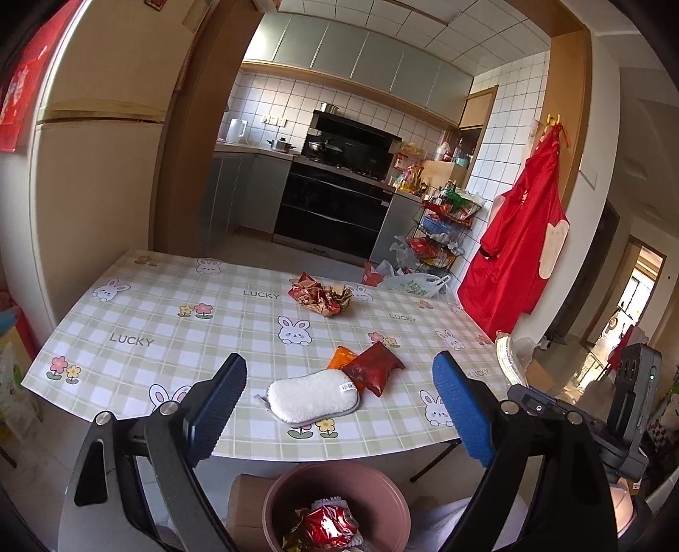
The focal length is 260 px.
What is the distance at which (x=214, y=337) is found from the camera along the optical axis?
45.4 cm

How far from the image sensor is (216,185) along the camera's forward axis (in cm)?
133.4

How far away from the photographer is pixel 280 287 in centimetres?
70.1

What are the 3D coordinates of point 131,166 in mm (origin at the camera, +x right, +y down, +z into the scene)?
(-578, -324, 508)

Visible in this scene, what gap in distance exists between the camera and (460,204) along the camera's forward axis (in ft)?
5.296

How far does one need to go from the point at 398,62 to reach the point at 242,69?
1567 millimetres

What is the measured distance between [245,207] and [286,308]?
5.942 ft

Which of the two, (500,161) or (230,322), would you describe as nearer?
(230,322)

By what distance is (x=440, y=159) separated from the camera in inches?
84.15

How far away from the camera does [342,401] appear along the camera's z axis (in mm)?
399

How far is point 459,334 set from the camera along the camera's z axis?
0.778 m

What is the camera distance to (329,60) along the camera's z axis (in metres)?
1.745

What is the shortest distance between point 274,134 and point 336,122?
0.656m

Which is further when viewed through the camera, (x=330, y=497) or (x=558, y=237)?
(x=558, y=237)

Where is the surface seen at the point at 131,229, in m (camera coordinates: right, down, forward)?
(-0.635, -0.161, 0.609)

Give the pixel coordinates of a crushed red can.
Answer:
(329, 526)

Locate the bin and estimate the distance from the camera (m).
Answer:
(297,480), 0.374 m

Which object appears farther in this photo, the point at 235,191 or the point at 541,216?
the point at 235,191

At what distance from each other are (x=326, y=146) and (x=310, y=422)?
2.215 meters
